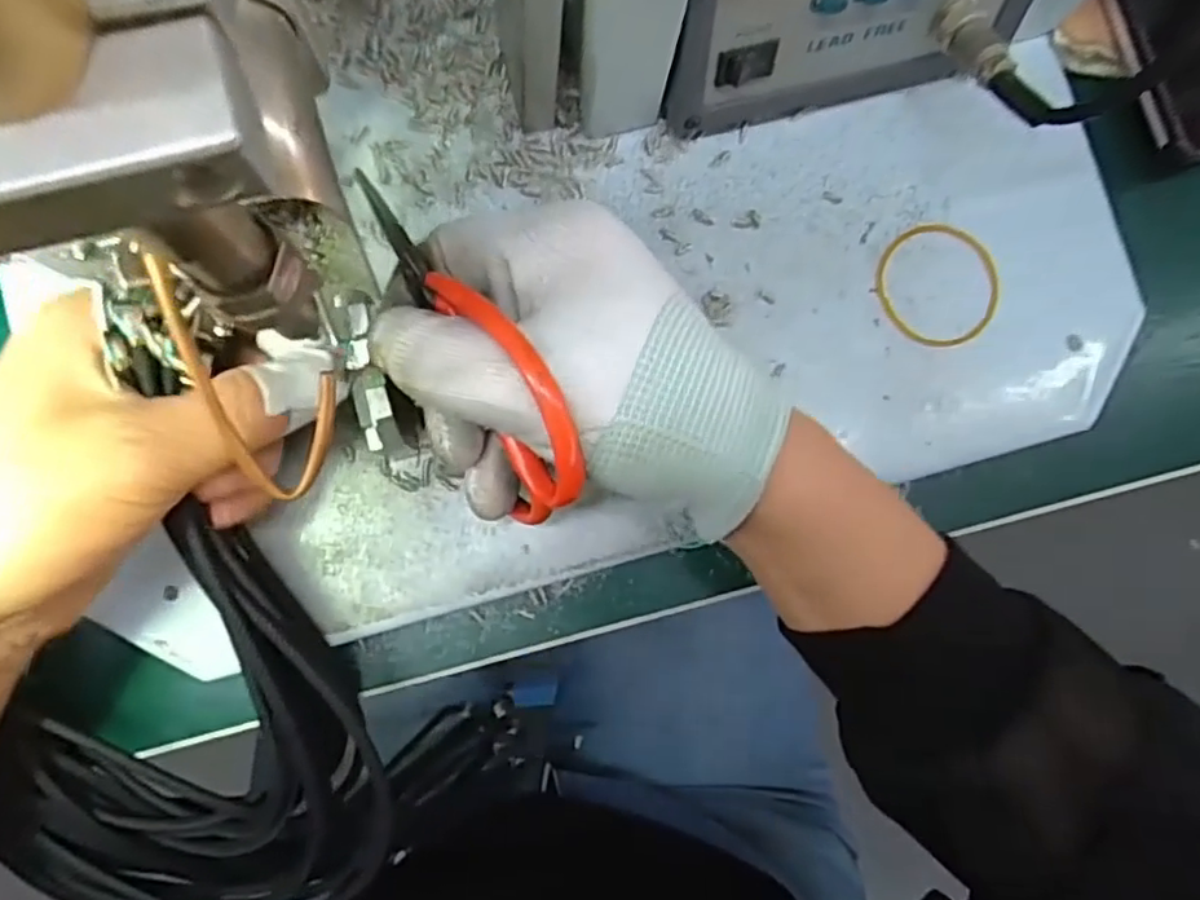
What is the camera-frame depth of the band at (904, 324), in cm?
29.5
